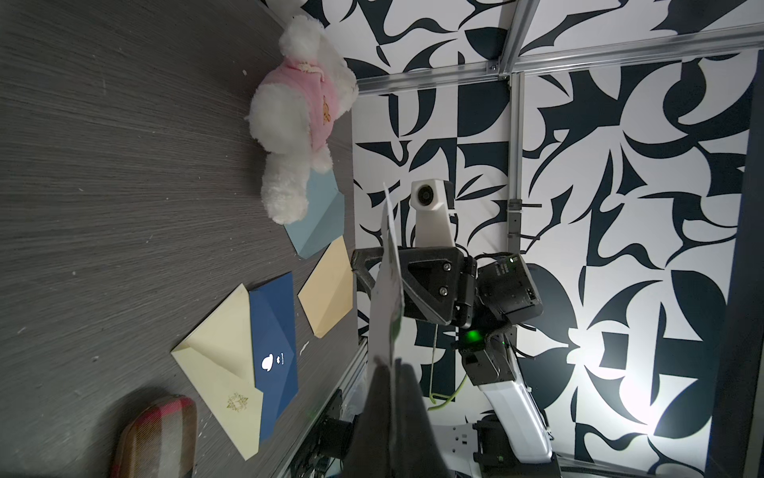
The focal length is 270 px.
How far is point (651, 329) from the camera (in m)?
0.678
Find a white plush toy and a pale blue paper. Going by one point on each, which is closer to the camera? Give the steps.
White plush toy: pixel (287, 118), depth: about 29.5 cm
Pale blue paper: pixel (311, 233), depth: about 55.2 cm
Compare the depths: 29.5 < 55.2
Closer to the camera: white plush toy
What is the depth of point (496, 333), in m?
0.327
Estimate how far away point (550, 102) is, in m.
0.686
